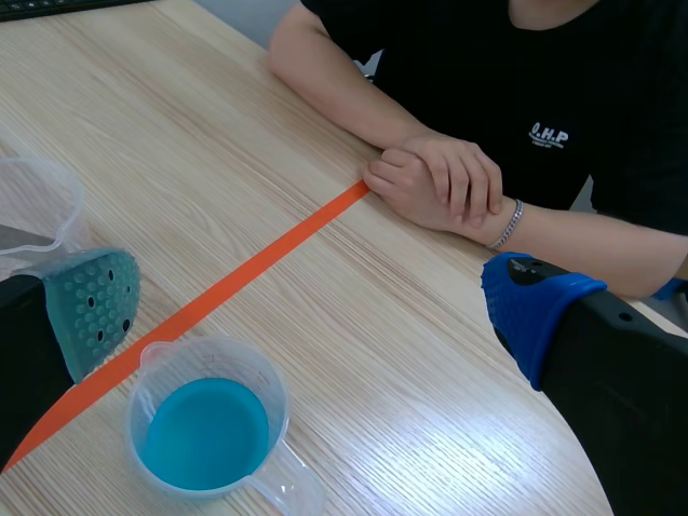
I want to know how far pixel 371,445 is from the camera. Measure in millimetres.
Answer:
344 millimetres.
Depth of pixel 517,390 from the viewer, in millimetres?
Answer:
406 millimetres.
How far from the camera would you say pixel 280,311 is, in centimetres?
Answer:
39.9 centimetres.
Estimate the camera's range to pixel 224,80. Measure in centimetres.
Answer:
59.9 centimetres.
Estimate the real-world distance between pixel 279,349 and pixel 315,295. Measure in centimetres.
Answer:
6.8 centimetres.
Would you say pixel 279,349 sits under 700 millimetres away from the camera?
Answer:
Yes.
